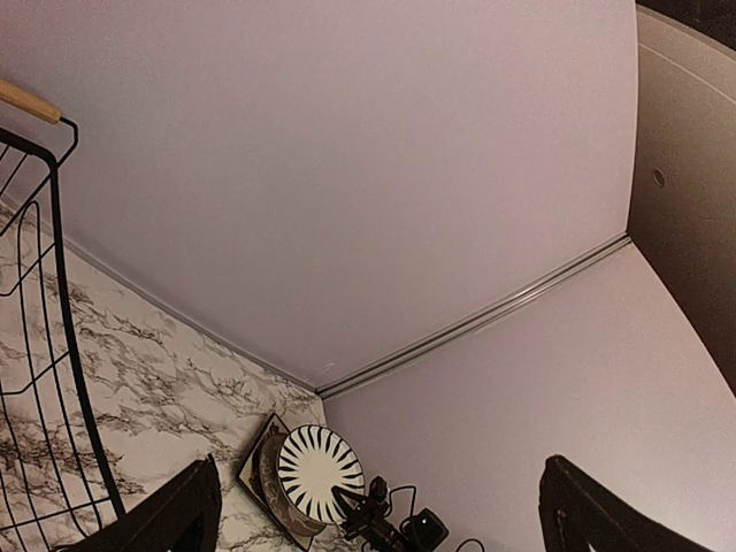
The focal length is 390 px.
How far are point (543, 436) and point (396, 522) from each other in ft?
1.305

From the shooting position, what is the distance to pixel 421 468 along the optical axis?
84.6 cm

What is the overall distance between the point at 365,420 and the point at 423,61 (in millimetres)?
841

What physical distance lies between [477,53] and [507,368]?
2.288 feet

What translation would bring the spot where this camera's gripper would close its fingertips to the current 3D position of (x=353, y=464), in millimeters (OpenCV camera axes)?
(-46, 313, 638)

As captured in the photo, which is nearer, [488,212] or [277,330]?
[488,212]

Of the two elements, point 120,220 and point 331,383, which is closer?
point 120,220

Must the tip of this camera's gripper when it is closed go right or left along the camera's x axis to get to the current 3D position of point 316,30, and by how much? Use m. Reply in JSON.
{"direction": "left", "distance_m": 0.068}

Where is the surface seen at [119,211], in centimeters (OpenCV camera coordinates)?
(-37.1, -10.5, 47.1)

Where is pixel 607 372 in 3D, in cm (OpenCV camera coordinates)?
(53.1, 20.2, 76.4)

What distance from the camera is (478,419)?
851 mm

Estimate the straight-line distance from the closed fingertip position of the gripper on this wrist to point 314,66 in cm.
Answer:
45.2

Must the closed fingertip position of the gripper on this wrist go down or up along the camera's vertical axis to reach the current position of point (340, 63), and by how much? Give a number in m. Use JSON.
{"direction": "up", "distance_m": 0.319}

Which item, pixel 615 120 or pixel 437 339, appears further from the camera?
pixel 437 339

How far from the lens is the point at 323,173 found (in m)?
0.535

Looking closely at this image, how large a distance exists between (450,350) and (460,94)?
2.146ft

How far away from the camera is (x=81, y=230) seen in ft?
1.532

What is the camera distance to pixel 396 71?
0.442 metres

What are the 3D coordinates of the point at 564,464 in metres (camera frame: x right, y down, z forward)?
(0.048, 0.045, 0.083)

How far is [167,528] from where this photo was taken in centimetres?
6.5

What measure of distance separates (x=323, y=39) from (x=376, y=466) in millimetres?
898

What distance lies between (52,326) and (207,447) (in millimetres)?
307

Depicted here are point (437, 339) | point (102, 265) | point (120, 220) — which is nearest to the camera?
point (120, 220)

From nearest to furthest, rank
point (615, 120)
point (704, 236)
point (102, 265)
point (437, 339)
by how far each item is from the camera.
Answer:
point (102, 265), point (615, 120), point (437, 339), point (704, 236)

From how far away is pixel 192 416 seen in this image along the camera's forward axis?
55.7 centimetres

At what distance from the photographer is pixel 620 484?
2.067 feet

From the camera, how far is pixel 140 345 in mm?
526
